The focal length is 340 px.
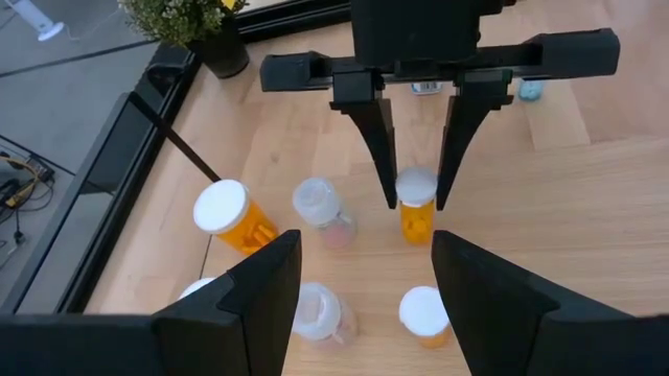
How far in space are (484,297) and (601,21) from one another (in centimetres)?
47.3

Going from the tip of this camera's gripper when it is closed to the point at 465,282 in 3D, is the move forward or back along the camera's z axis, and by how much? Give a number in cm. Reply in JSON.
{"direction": "back", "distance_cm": 2.4}

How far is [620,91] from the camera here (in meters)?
0.335

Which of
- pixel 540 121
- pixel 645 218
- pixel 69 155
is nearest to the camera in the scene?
pixel 645 218

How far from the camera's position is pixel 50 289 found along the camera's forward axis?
389 millimetres

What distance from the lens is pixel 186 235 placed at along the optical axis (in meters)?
0.402

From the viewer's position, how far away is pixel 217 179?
0.351 meters

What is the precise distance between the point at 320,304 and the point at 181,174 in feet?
1.129

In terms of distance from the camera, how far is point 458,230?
26.1cm

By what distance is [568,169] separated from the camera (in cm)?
26.1

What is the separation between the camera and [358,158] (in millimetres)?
386

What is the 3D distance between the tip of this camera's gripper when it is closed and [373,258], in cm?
16.5

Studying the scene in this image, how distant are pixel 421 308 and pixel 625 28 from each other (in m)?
0.418

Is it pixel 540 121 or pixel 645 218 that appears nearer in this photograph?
pixel 645 218

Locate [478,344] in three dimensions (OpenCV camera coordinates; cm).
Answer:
(3.4, 3.7, 8.0)

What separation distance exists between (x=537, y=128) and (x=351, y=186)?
200mm

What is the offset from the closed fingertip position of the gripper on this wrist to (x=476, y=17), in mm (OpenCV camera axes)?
(41, -83, 13)

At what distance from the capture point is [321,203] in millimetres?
240

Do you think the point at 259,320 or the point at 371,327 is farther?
the point at 371,327

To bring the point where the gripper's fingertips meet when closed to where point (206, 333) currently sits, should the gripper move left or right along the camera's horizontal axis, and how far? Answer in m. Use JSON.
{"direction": "left", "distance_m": 0.028}

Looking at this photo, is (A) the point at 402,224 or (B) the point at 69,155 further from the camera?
(B) the point at 69,155

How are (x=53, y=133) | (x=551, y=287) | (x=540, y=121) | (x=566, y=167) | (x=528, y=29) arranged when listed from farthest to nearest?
(x=53, y=133)
(x=528, y=29)
(x=540, y=121)
(x=566, y=167)
(x=551, y=287)

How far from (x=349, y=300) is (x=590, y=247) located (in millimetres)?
171

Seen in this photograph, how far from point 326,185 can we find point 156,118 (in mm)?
154

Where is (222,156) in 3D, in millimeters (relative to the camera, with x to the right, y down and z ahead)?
(-155, -47, 457)

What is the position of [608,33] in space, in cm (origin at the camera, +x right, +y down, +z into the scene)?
(12.1, -7.0, 14.9)

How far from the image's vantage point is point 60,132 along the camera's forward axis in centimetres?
241.7
